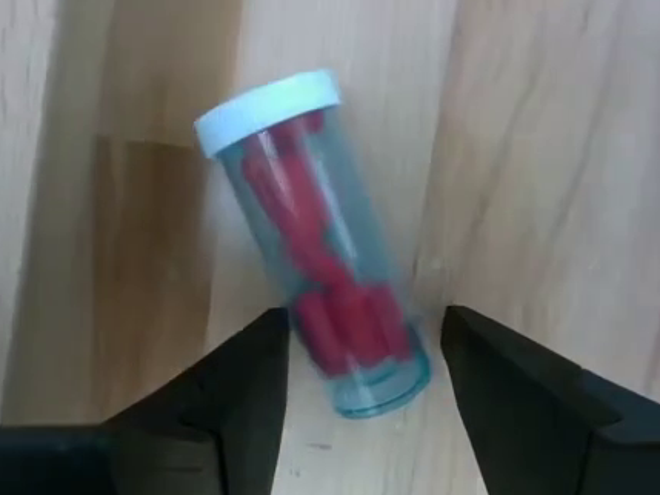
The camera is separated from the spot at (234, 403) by 6.5 centimeters.
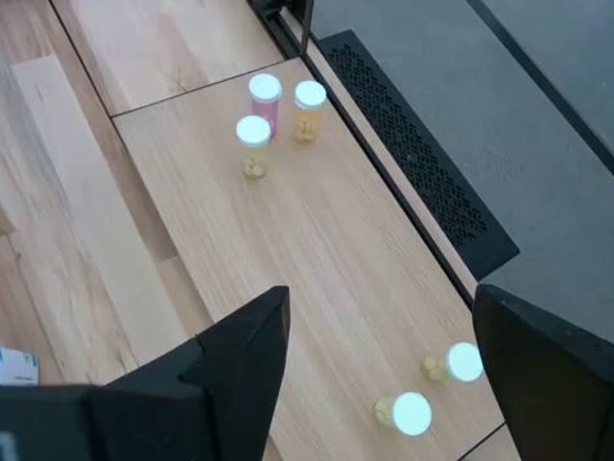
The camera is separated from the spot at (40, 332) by 36.7 centimeters.
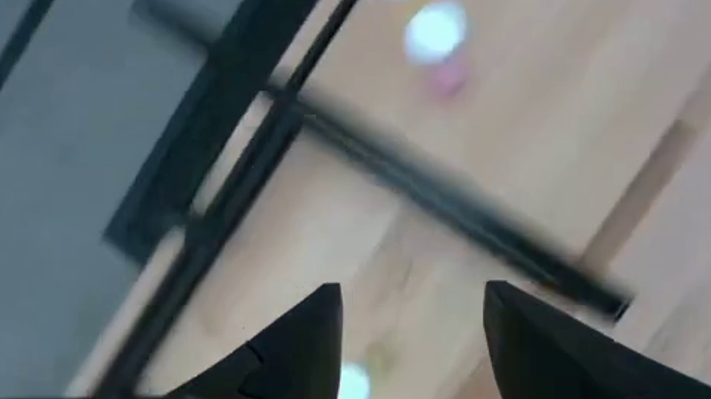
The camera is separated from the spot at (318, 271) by 34.2 centimeters.
